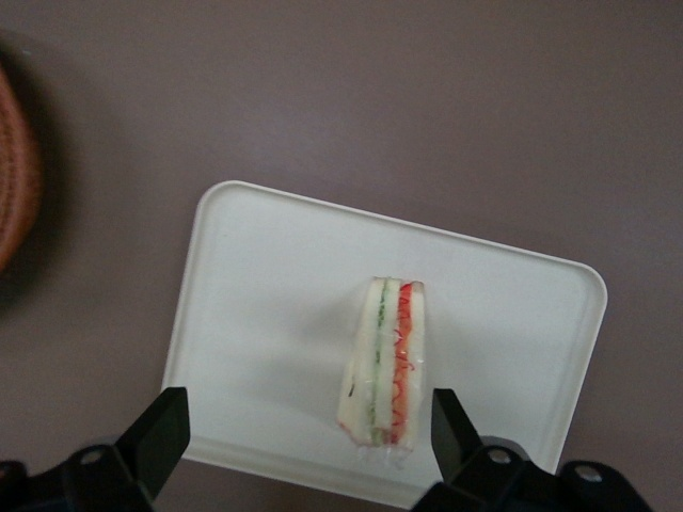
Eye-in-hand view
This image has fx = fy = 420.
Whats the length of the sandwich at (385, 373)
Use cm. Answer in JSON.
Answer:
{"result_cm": 14.2}
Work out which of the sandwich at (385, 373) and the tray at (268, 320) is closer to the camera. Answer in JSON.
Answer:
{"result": "sandwich"}
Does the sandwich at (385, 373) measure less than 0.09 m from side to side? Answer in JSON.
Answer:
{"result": true}
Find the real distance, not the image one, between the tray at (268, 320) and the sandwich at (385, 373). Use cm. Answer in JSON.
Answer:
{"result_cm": 12.0}
